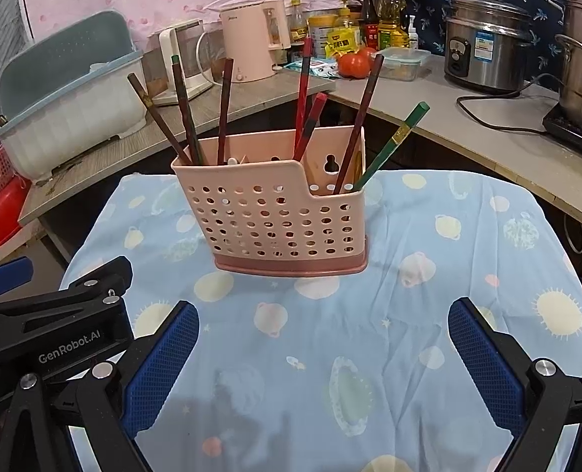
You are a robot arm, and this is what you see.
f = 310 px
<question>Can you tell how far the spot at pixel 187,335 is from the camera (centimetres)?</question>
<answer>about 9.3 centimetres</answer>
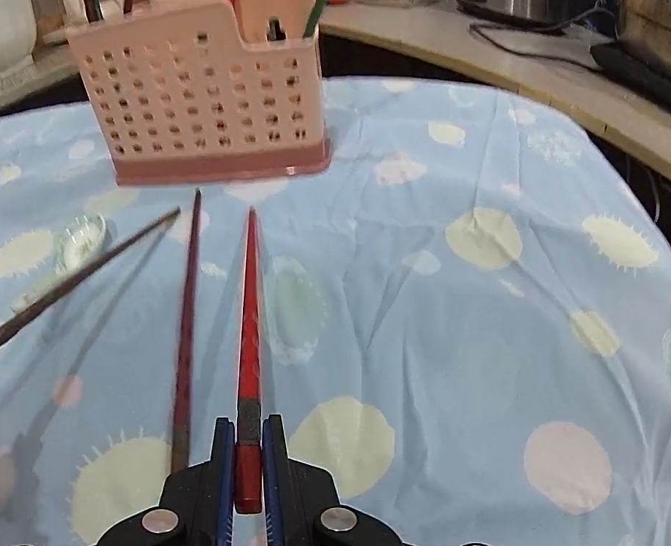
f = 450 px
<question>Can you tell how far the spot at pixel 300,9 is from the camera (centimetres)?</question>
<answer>about 30.9 centimetres</answer>
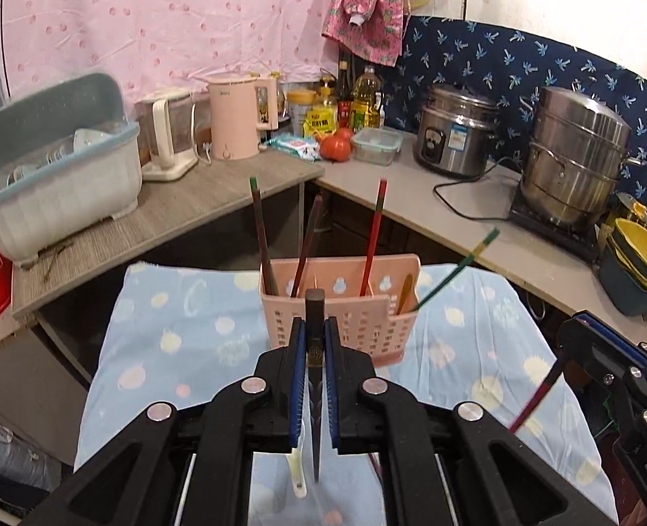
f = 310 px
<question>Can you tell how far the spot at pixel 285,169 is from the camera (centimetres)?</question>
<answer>about 77.0 centimetres</answer>
